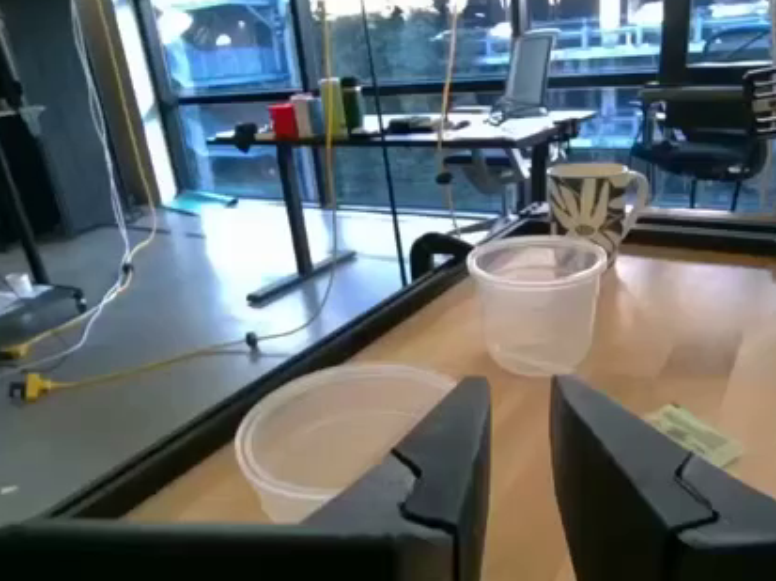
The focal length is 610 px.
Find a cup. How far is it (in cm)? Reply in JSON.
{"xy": [589, 185], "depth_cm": 61.7}
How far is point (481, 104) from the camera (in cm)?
354.6
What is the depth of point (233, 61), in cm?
428.6
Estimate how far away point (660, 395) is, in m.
0.429
